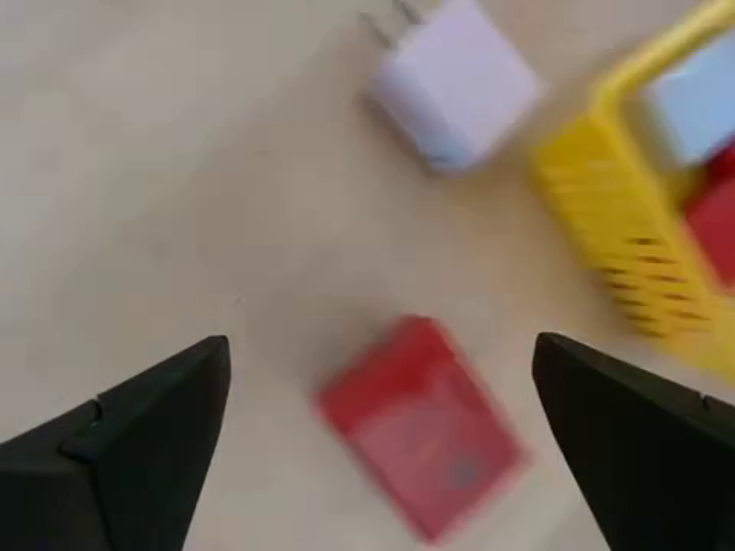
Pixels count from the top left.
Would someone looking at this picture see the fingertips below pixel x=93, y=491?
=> No
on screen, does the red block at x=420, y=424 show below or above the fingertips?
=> Below
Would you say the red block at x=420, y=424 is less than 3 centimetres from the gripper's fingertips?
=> No
